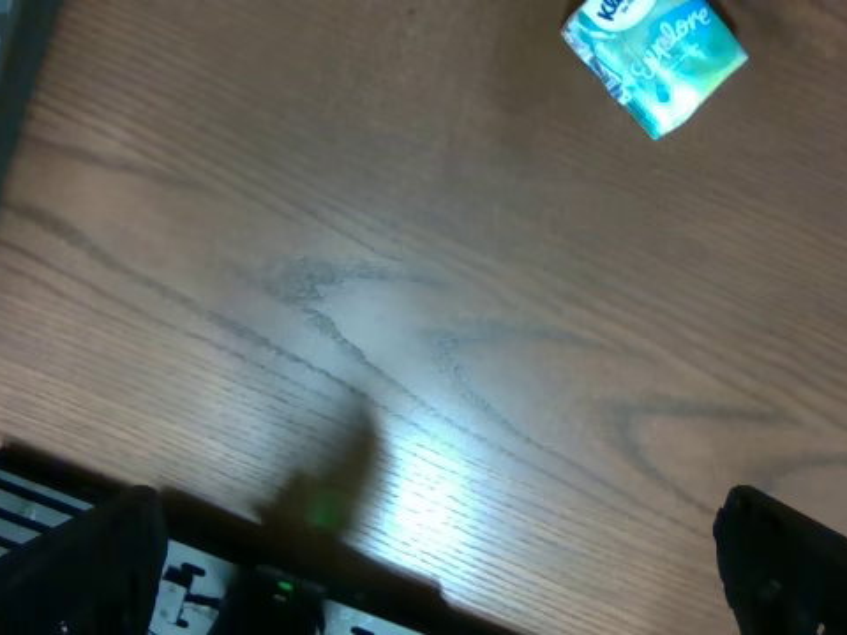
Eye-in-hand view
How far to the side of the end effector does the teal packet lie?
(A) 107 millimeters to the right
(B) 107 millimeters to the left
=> A
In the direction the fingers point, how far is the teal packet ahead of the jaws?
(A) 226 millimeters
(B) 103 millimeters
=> A
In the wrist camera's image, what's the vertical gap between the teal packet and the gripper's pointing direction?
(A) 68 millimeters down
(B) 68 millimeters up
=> B
